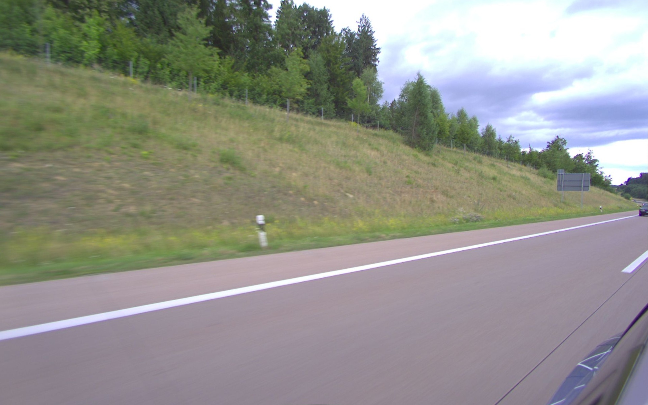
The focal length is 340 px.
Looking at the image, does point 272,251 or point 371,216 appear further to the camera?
point 371,216

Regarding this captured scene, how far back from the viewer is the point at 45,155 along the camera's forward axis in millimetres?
13181

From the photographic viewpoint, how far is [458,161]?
1776 inches

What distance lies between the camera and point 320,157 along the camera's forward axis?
25522 millimetres

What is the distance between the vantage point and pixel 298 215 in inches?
628

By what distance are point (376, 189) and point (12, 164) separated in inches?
731

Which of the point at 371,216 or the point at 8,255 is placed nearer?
the point at 8,255

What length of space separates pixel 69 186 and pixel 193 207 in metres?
4.26

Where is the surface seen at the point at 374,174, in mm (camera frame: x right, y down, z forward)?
(4312, -1806, 26269)

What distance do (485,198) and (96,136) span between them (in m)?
31.9

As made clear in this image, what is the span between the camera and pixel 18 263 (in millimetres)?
7565

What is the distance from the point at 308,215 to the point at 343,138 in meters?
16.4

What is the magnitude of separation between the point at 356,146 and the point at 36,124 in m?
23.9

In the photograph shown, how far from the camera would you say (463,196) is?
30.3 meters

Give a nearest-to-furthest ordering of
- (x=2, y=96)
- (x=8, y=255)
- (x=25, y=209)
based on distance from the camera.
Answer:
(x=8, y=255)
(x=25, y=209)
(x=2, y=96)

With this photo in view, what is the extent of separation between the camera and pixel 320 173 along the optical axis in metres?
22.2

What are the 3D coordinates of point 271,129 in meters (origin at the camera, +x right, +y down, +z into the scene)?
(-3.81, -5.31, 26.65)

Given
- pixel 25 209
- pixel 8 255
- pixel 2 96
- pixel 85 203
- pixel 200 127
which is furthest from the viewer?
pixel 200 127

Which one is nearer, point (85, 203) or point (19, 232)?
point (19, 232)

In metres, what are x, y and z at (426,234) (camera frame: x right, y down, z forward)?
(4.58, 1.47, 14.40)

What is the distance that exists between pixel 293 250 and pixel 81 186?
8611mm

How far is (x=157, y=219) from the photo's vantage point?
476 inches

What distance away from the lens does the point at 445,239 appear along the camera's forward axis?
12616 mm
